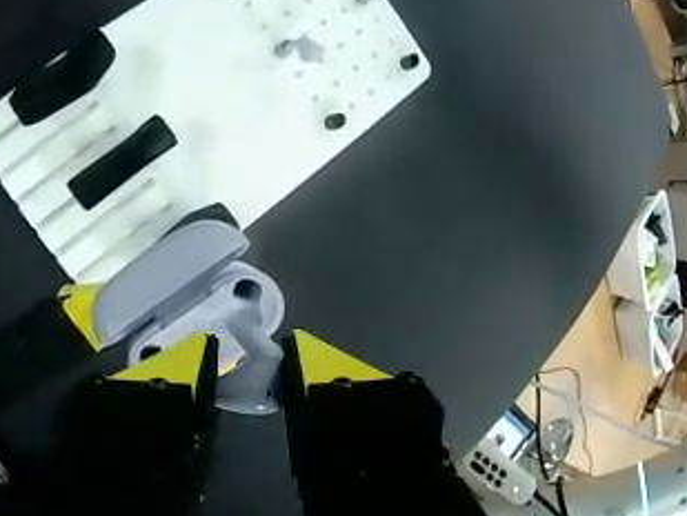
Depth of the spot at column 203, row 199 from the viewer?
~28.3 centimeters
Estimate, in the real 3D scene, the distance from the spot at column 252, row 323 to the spot at column 432, row 265.
~27.0 centimeters
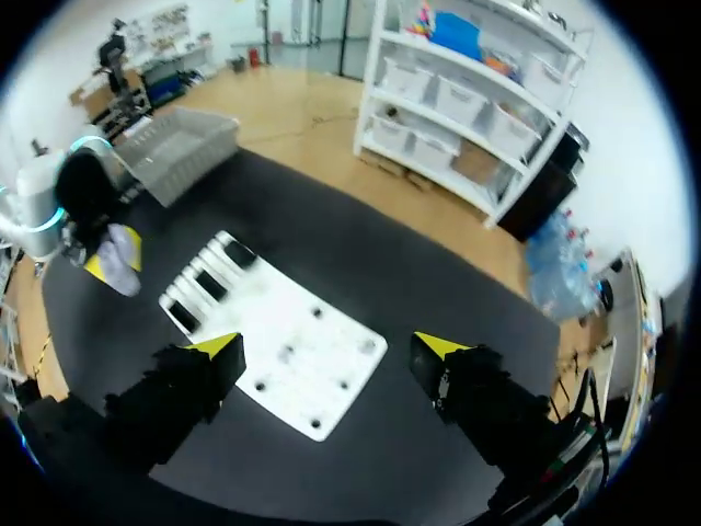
Depth of the spot at column 370, row 250 from the viewer?
~35.5 centimeters
Estimate, in the real 3D scene, the distance from the spot at column 429, row 290 to the spot at column 329, row 182.
~130.2 centimeters
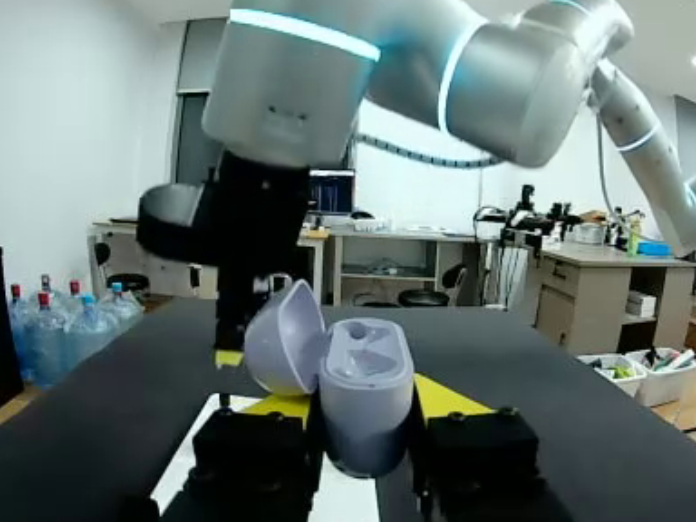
Depth of the spot at column 512, row 2 from the viewer?
~206.4 centimeters
Estimate, in the real 3D scene, the distance from the spot at column 512, row 2 to the spot at column 136, row 140.
~308.4 centimeters
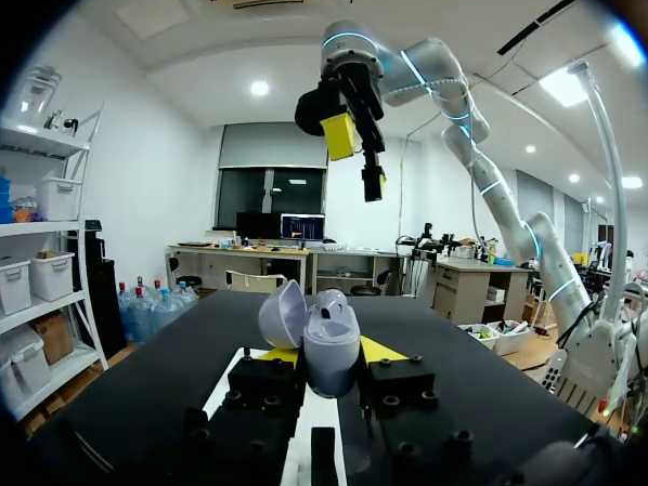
Depth of the spot at column 290, row 102 from the viewer?
~230.7 centimeters
Estimate, in the real 3D scene, the distance from the spot at column 450, row 284 to the spot at column 478, row 304.
~33.1 centimeters
